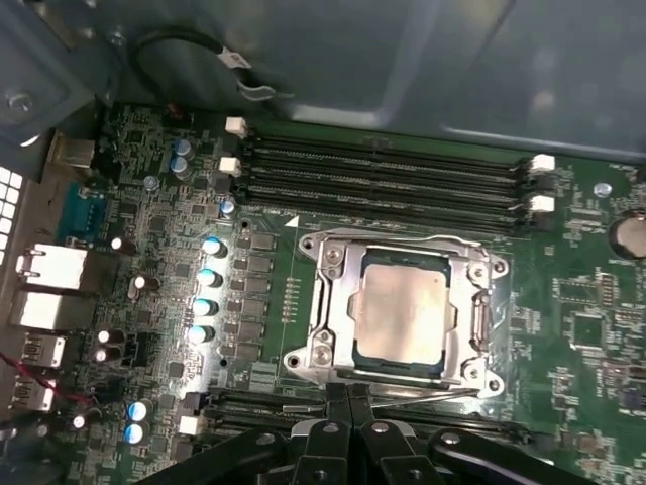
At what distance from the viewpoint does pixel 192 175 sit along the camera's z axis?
7.92 inches

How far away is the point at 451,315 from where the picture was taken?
18.5 centimetres

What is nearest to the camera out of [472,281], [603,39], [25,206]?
[603,39]

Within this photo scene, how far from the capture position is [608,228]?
200 mm

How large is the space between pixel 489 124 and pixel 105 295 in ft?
0.658

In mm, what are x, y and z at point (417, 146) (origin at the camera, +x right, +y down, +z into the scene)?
(49, -52, 204)

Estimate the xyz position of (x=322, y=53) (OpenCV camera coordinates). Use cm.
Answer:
(0.1, -7.7, 15.9)

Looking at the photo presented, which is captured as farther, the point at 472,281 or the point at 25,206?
the point at 472,281

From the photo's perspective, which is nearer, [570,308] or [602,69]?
[602,69]

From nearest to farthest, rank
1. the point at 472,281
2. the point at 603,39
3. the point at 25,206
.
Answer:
the point at 603,39
the point at 25,206
the point at 472,281

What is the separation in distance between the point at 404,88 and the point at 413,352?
116 mm

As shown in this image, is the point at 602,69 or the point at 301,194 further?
the point at 301,194

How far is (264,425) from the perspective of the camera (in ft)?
0.578

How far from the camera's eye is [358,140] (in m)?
0.204

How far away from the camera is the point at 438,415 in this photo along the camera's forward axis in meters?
0.181

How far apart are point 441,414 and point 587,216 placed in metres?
0.124

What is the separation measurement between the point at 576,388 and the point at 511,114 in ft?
0.431

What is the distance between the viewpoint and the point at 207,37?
0.508ft

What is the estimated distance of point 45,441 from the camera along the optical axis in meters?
0.177

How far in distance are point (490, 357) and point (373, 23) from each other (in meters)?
0.152

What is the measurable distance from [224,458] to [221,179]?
0.395 feet

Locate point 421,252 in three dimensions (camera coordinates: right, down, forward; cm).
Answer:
(4.8, 0.2, 19.1)

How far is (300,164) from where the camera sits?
0.199 m
